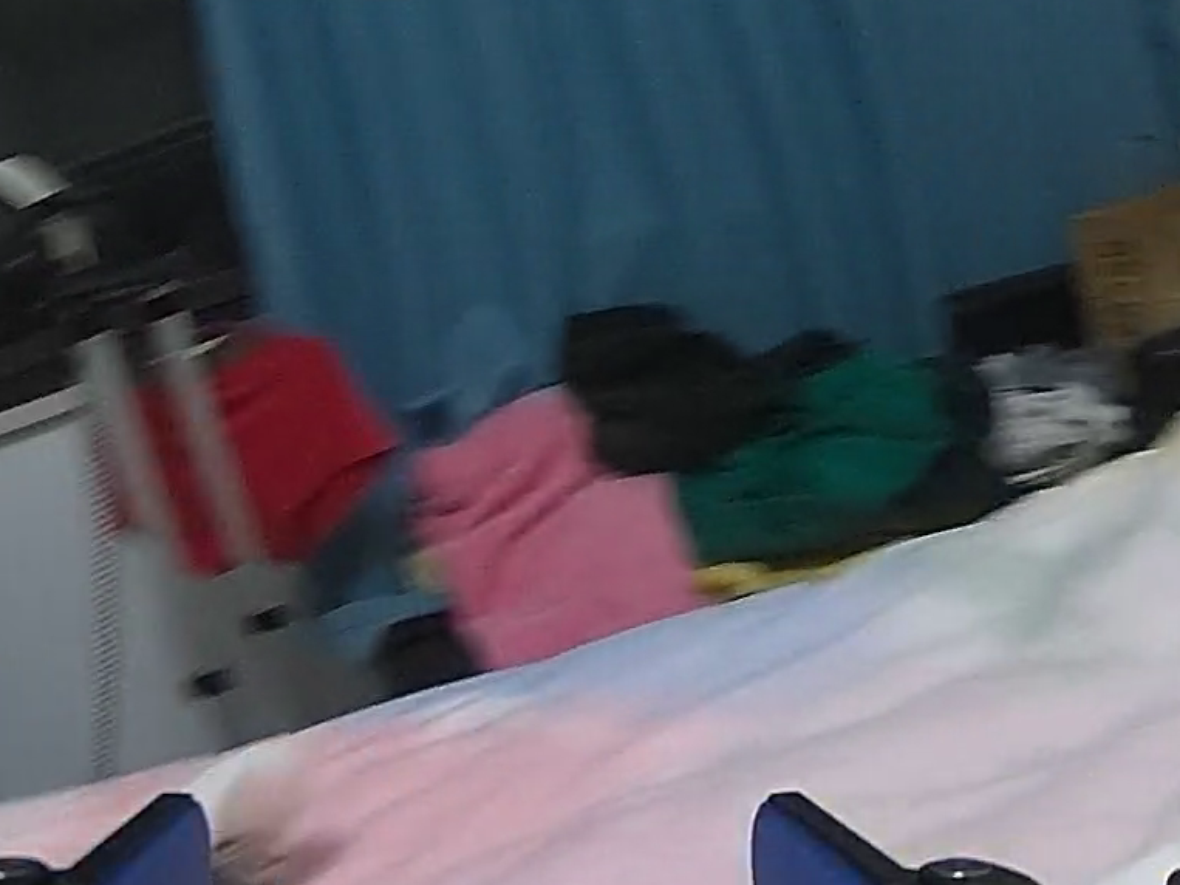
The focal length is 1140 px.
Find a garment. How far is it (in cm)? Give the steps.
Pixel: (552, 554)
Endpoints: (435, 560), (666, 482)
Size in pixels = sqrt((666 - 435)^2 + (560 - 482)^2) = 244 px
Real size: about 30.8 cm
Distance = focal length * real size / size in pixels = 1140 * 30.8 / 244 = 143.9 cm
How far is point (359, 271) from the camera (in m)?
1.671
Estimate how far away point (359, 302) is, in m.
1.680
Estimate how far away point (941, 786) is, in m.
0.466
